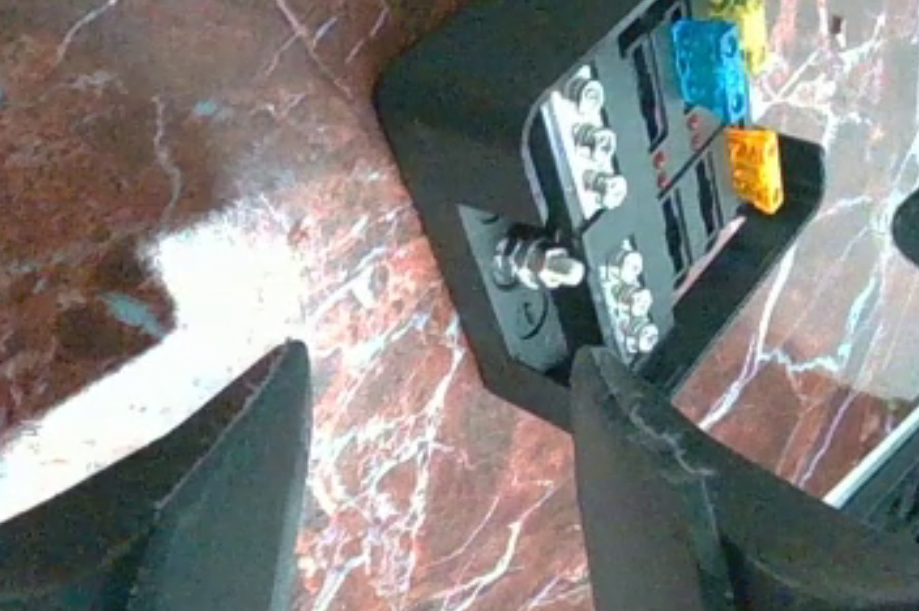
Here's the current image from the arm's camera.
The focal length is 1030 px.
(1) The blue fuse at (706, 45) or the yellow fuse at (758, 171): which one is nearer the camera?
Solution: The blue fuse
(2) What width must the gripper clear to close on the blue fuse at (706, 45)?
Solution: 1 centimeter
